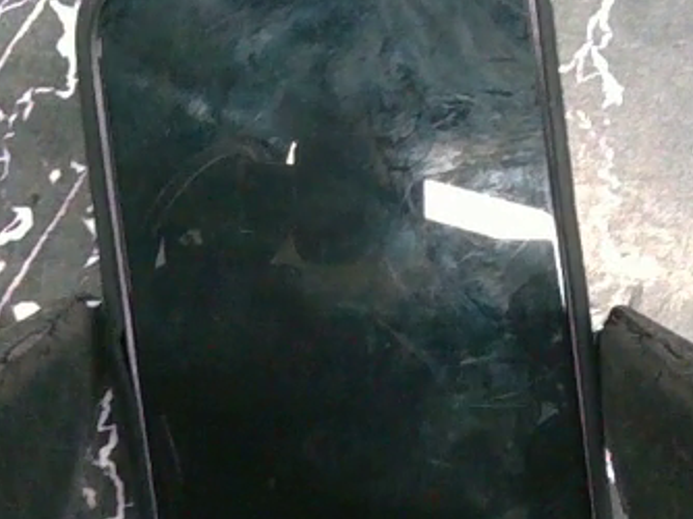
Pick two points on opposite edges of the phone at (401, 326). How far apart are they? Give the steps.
Real size ≈ 7.5 cm
Edge pixels: (116, 370), (588, 298)
Size in pixels = sqrt((588 - 116)^2 + (370 - 298)^2) = 477 px
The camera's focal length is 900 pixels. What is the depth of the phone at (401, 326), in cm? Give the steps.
Depth = focal length * real size / size in pixels = 900 * 7.5 / 477 = 14.2 cm
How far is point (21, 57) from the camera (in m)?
0.149
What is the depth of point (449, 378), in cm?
13.9
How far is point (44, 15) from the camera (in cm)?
14.9
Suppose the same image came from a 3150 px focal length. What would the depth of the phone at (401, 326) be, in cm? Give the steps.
Depth = focal length * real size / size in pixels = 3150 * 7.5 / 477 = 49.5 cm
